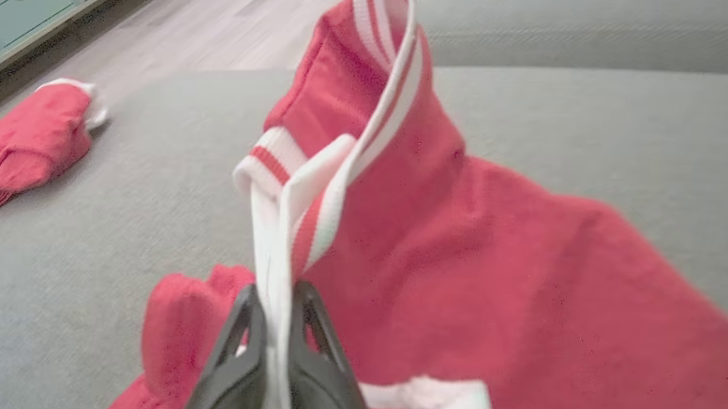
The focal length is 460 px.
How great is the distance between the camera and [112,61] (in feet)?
6.049

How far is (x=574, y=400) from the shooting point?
0.177 m

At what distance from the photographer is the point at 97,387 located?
223 millimetres

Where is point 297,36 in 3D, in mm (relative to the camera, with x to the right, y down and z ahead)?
(-225, -551, 1577)

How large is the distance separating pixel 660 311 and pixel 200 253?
9.16 inches

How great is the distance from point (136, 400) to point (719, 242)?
0.888 ft

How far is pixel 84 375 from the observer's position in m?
0.230

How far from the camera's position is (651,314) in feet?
0.634

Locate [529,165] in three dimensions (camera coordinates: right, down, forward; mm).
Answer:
(91, -21, 285)

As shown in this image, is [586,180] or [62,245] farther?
[62,245]

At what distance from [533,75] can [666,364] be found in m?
0.249

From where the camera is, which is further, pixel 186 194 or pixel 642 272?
pixel 186 194

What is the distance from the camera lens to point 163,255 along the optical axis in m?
0.286

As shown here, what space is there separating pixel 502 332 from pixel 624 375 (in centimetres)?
4.3

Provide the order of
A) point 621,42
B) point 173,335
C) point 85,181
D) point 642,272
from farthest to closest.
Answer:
point 621,42 → point 85,181 → point 642,272 → point 173,335

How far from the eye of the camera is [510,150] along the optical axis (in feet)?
0.986

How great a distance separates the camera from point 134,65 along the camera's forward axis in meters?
1.745

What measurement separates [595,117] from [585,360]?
0.180 m

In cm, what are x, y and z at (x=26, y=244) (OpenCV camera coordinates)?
(-27.8, 3.0, 33.5)

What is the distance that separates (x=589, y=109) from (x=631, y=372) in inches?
7.62

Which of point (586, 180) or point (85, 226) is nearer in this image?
point (586, 180)

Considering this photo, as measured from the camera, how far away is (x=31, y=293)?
289 mm

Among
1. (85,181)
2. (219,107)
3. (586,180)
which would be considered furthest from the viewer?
(219,107)
